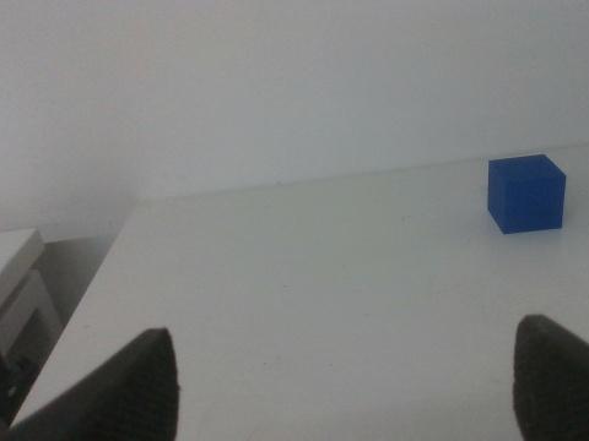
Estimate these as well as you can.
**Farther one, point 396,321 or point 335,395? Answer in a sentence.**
Point 396,321 is more distant.

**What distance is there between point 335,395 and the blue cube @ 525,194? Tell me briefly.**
Looks like 24.4 centimetres.

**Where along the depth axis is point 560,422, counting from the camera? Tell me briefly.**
Approximately 9.4 centimetres.

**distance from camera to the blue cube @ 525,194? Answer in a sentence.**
I'd estimate 46.2 centimetres.

